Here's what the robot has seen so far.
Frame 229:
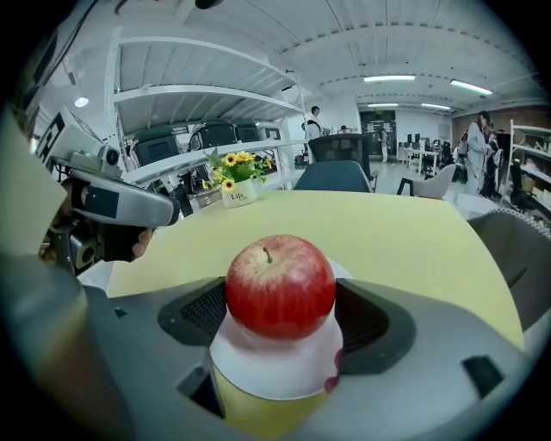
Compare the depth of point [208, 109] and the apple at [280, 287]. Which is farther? point [208, 109]
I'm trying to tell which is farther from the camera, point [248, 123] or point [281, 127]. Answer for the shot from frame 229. point [281, 127]
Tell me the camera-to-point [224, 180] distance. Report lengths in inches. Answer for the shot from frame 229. 12.9 inches
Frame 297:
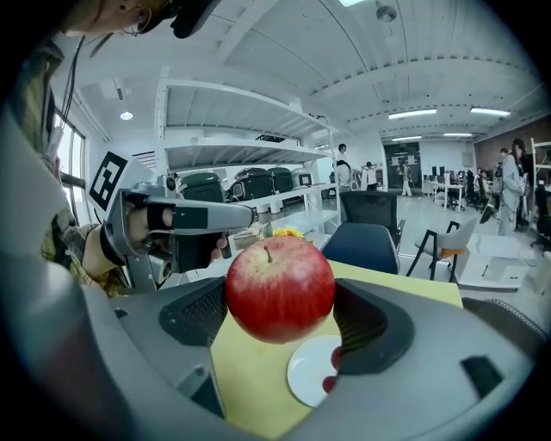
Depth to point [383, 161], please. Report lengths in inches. 149.5 inches
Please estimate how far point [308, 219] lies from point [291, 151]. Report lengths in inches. 35.3 inches
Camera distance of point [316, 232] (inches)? 92.9 inches
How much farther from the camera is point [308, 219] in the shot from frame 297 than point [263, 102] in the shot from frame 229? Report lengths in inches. 27.4 inches
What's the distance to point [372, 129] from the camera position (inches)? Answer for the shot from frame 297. 143.1 inches
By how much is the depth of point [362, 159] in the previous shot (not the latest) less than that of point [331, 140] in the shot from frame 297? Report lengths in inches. 34.3 inches
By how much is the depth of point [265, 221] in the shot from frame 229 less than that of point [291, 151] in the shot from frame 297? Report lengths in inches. 35.3 inches
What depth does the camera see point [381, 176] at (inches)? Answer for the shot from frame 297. 156.2 inches
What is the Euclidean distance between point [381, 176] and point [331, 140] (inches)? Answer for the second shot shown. 148.3 inches
